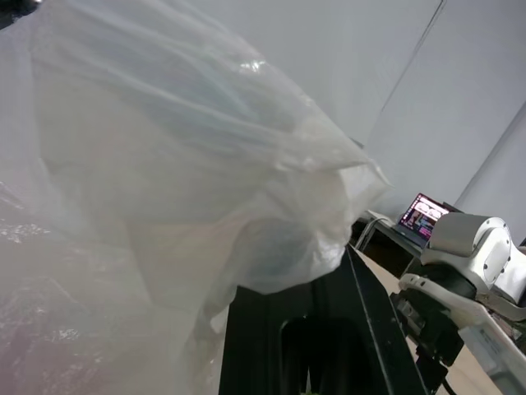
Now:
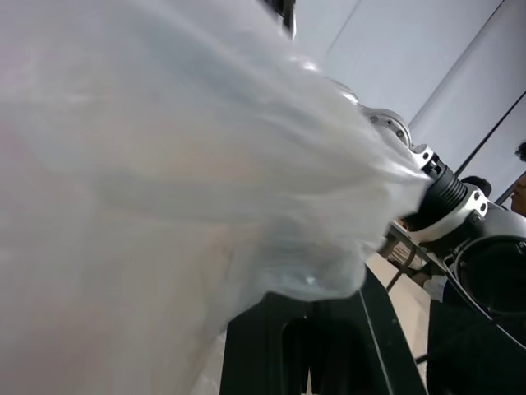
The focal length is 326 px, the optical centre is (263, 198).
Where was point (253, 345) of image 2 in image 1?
on the gripper
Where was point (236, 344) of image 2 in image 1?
on the gripper
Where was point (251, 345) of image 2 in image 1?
on the gripper
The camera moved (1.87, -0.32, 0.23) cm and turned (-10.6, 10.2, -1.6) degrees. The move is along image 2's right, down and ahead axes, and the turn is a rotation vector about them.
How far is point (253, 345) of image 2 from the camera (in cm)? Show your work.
Same point in image 1: it moves with the camera, so can't triangulate
Depth ≈ 5.8 cm
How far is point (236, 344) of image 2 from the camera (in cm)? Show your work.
Same point in image 1: it moves with the camera, so can't triangulate
Depth ≈ 6.0 cm
